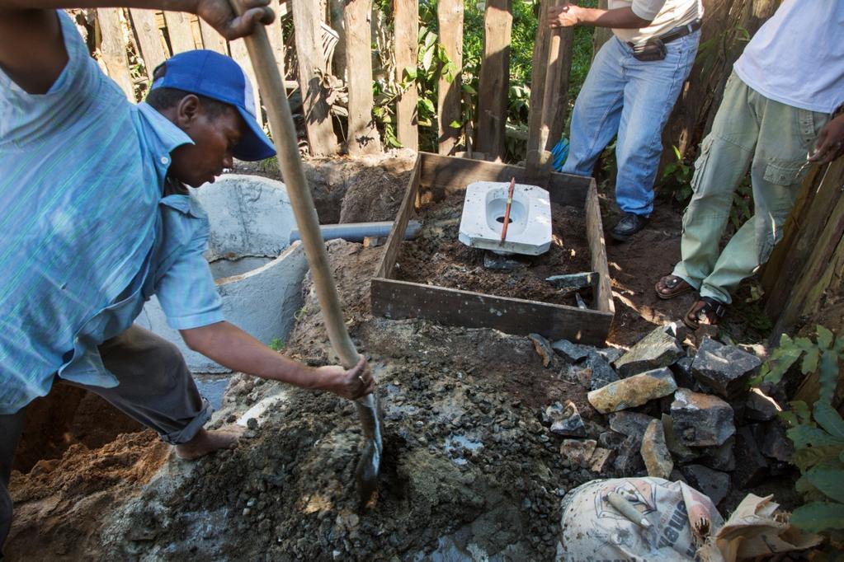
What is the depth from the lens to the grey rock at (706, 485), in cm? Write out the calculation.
Edges: (684, 465), (725, 498)
Physical size parallel to the image plane ≈ 21.1 cm
Size in the image = √((725 - 684)² + (498 - 465)²) = 53 px
Focal length ≈ 590 px
Depth = focal length × physical size / size in the image = 590 × 21.1 / 53 = 234.9 cm
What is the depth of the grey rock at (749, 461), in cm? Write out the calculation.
Edges: (739, 428), (763, 479)
Physical size parallel to the image plane ≈ 23.2 cm
Size in the image = √((763 - 739)² + (479 - 428)²) = 56 px
Depth = focal length × physical size / size in the image = 590 × 23.2 / 56 = 244.4 cm
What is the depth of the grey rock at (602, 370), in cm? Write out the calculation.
Edges: (591, 351), (606, 385)
Physical size parallel to the image plane ≈ 18.0 cm
Size in the image = √((606 - 591)² + (385 - 351)²) = 37 px
Depth = focal length × physical size / size in the image = 590 × 18.0 / 37 = 287.0 cm
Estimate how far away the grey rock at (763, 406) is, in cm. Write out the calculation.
Edges: (745, 409), (781, 409)
Physical size parallel to the image plane ≈ 16.0 cm
Size in the image = 781 - 745 = 36 px
Depth = focal length × physical size / size in the image = 590 × 16.0 / 36 = 262.2 cm
